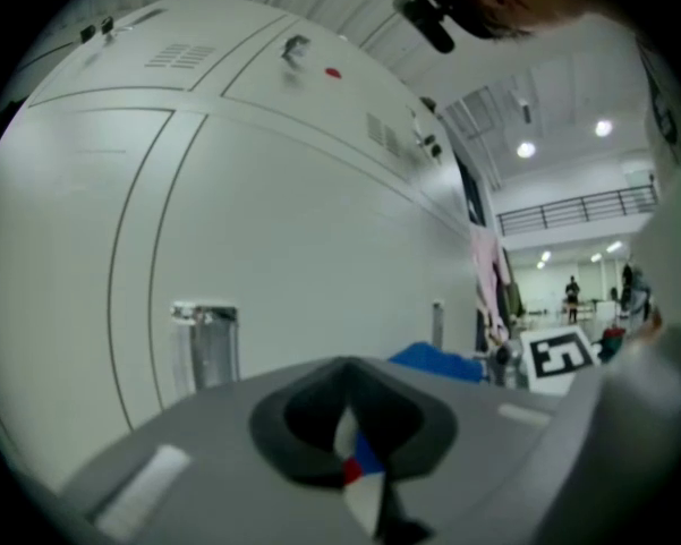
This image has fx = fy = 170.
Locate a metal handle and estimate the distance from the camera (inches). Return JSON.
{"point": [205, 345], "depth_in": 3.4}

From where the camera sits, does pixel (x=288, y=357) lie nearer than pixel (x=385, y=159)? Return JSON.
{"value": true}

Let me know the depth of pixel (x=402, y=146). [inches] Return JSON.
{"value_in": 9.7}

